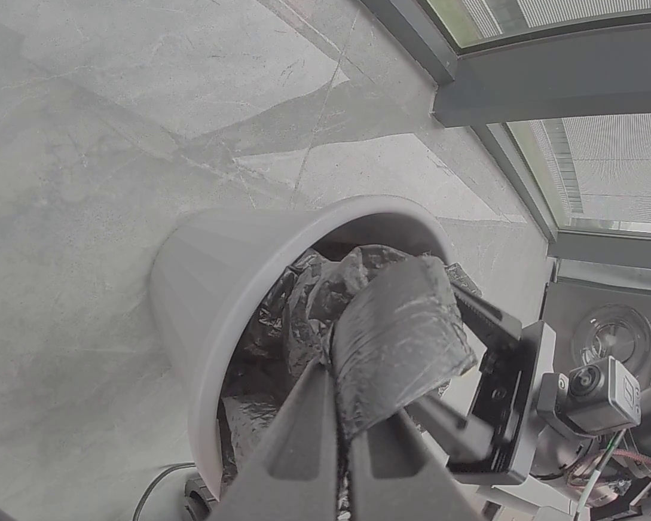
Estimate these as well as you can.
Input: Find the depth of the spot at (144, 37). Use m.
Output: The camera is separated from the spot at (144, 37) by 0.238m.
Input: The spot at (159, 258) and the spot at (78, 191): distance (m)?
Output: Taking depth into account, the spot at (159, 258) and the spot at (78, 191) are 0.104m apart.
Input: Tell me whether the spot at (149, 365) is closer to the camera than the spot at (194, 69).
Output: No
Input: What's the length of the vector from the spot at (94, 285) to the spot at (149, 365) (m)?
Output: Straight-line distance, the spot at (94, 285) to the spot at (149, 365): 0.112m.
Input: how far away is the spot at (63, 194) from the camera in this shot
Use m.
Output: The camera is separated from the spot at (63, 194) by 0.238m.
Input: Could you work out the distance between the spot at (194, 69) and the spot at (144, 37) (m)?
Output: The direct distance between the spot at (194, 69) and the spot at (144, 37) works out to 0.065m.
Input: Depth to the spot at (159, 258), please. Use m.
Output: In this image, the depth of the spot at (159, 258) is roughly 0.293m.
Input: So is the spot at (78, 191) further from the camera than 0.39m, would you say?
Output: No
